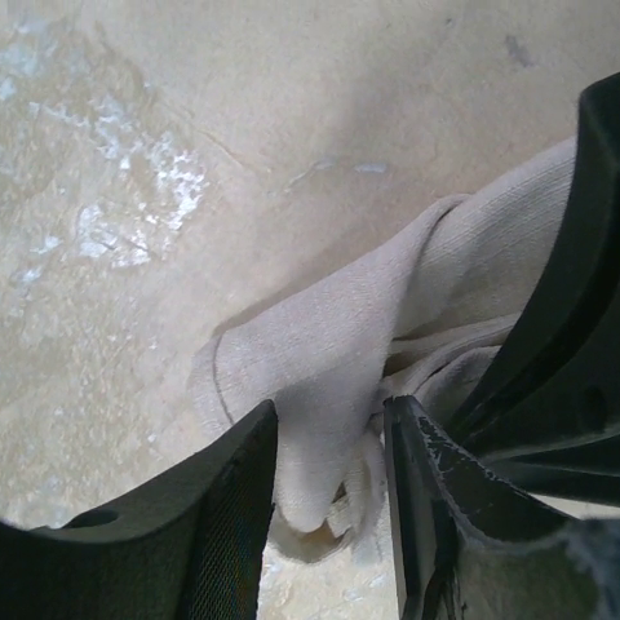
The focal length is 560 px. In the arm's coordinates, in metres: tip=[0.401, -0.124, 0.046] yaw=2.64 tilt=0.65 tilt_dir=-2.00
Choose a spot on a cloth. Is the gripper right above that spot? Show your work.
Cloth: at (395, 328)
Where the gripper would land: (342, 400)
Error right in the image ≈ 0.015 m
Error up in the image ≈ 0.017 m
Image right, in the arm's axes = (cos(yaw), sin(yaw)) = (cos(2.64), sin(2.64)) = (-0.877, 0.481)
Image up, in the arm's axes = (-sin(yaw), cos(yaw)) = (-0.481, -0.877)
Move = error right × image right + error up × image up = 0.015 × (-0.877, 0.481) + 0.017 × (-0.481, -0.877) = (-0.021, -0.008) m
New position = tip + move = (0.401, -0.124) + (-0.021, -0.008) = (0.380, -0.132) m
Distance to move = √((-0.021)² + (-0.008)²) = 0.022 m
Lined up (within 0.02 m)? 0.022 ≥ 0.02, so no
